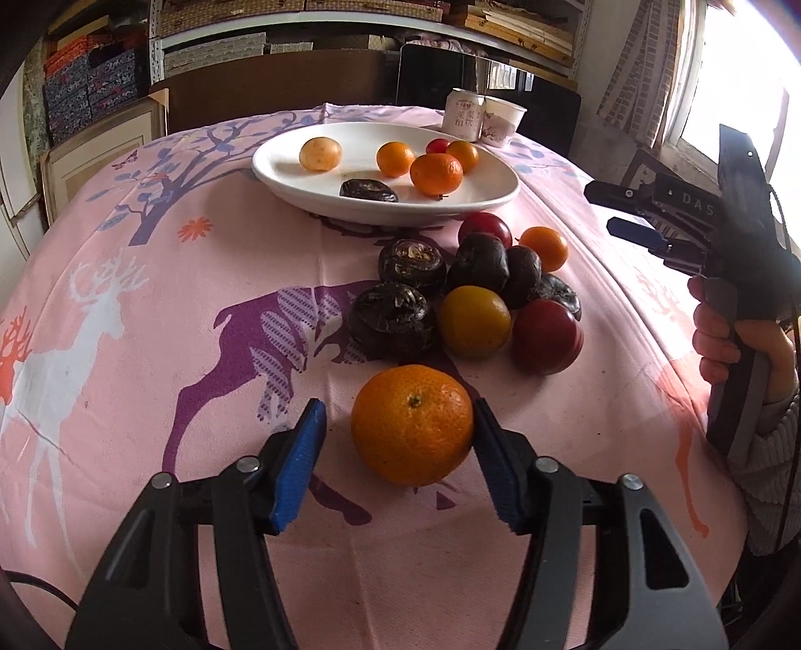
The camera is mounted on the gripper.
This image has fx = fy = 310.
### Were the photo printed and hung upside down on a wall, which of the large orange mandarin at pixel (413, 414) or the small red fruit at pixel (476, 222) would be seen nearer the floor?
the small red fruit

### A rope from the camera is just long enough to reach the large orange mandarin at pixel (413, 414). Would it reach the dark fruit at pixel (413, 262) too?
no

